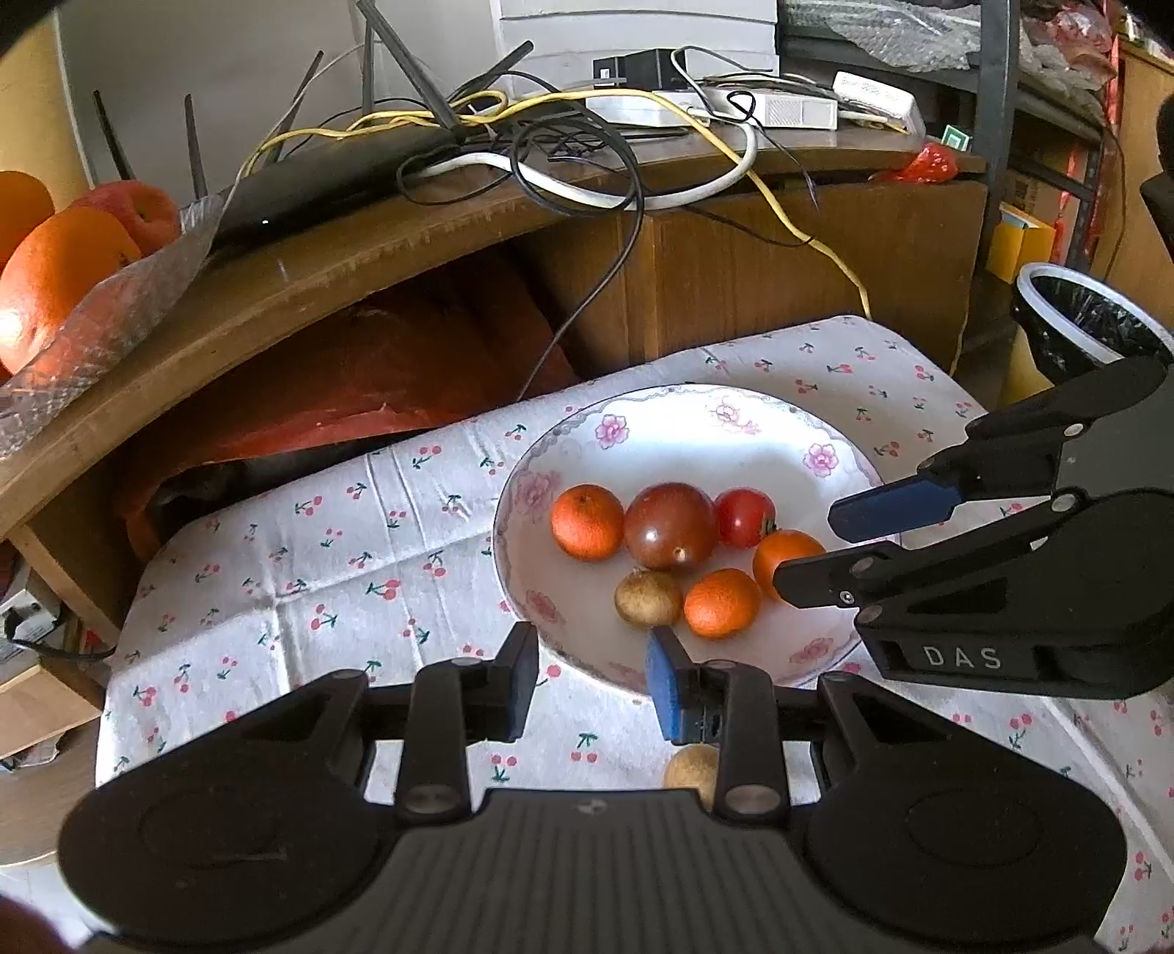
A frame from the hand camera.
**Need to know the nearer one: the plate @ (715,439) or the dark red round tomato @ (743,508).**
the dark red round tomato

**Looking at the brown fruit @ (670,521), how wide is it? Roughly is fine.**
40 millimetres

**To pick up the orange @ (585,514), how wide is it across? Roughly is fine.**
32 millimetres

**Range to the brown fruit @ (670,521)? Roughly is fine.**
223 millimetres

